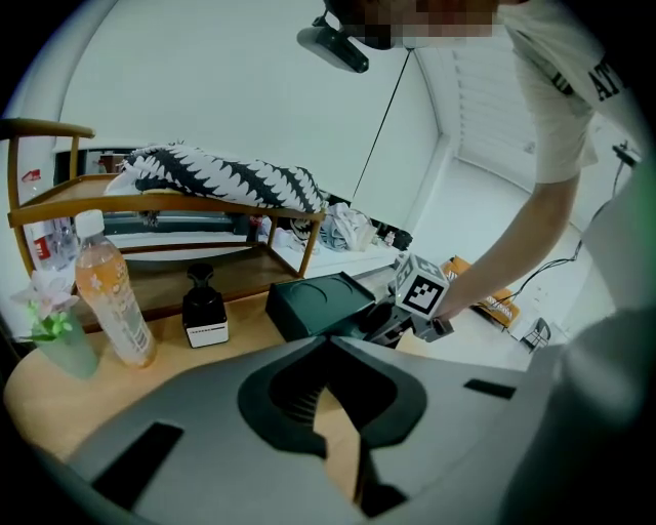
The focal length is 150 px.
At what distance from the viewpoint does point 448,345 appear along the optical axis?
1278 mm

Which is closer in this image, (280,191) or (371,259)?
(280,191)

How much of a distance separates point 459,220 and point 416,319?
4.01 meters

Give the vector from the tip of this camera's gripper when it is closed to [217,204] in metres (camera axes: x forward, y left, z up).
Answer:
(0.091, 0.181, 0.143)

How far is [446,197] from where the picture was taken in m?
2.92

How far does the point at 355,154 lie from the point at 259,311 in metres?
1.20

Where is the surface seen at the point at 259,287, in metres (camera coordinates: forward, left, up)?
(0.385, 0.183, -0.067)

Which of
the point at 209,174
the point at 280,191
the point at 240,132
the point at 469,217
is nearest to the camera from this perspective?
the point at 209,174

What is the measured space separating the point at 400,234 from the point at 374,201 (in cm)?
114.6

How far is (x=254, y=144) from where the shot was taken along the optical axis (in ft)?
1.83

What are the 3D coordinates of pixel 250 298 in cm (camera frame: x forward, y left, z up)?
(35.1, 19.4, -9.1)

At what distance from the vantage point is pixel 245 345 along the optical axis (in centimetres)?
24.9

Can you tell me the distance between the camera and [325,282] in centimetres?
40.9

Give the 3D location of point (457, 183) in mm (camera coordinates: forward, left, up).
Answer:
(2715, -2973, 1838)

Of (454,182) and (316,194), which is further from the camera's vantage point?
(454,182)

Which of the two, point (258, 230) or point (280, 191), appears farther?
point (258, 230)

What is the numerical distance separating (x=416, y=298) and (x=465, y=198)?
4.17 meters

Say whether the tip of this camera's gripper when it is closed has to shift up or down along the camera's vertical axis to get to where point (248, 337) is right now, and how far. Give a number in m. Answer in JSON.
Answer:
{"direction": "down", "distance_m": 0.095}

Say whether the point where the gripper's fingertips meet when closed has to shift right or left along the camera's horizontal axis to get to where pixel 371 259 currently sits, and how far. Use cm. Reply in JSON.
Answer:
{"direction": "right", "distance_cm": 47.3}

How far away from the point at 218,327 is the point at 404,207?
2664 millimetres

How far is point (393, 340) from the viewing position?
262 mm

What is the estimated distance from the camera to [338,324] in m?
0.31

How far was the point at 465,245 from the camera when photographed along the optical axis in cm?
284.7

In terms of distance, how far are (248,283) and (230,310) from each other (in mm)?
127

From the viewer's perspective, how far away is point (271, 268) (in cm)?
52.7

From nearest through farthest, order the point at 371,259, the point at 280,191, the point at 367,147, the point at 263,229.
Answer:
the point at 280,191
the point at 263,229
the point at 367,147
the point at 371,259

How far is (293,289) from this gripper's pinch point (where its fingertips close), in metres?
0.24
